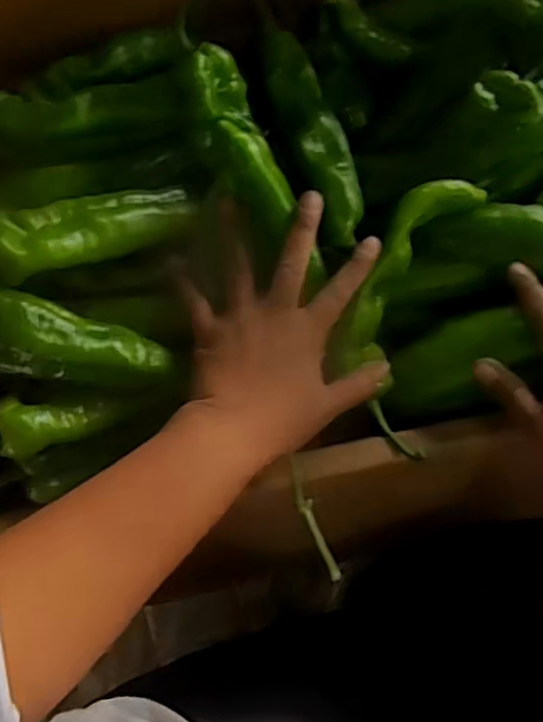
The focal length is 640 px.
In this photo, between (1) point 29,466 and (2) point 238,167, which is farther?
(1) point 29,466

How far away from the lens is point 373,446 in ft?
1.478

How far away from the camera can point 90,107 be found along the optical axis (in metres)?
0.432

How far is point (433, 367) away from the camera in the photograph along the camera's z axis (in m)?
0.456

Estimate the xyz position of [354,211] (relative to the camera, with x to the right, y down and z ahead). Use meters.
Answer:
(0.057, -0.103, 0.435)

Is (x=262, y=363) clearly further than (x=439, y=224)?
No

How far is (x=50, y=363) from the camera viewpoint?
38.9 centimetres

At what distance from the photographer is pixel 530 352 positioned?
0.421 meters

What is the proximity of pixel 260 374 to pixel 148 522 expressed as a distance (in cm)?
10.7

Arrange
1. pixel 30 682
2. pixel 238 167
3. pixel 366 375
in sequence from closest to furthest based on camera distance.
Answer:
pixel 30 682, pixel 238 167, pixel 366 375

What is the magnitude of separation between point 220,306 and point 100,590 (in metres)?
0.184

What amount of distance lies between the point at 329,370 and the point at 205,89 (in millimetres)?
204

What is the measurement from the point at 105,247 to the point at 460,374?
0.255m

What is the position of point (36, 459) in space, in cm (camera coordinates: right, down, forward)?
(-15.8, 6.6, 42.3)

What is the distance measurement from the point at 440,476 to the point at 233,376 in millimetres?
178

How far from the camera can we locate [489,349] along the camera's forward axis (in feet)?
1.426

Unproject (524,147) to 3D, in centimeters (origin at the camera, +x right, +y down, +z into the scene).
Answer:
(18.5, -15.7, 46.7)

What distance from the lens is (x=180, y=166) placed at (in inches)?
17.72

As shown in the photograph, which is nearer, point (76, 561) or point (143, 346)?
point (76, 561)

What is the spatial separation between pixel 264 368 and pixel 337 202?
134mm

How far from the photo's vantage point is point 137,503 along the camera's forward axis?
35.4cm

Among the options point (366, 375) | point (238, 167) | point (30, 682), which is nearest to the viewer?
point (30, 682)

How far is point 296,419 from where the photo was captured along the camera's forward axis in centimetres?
40.1
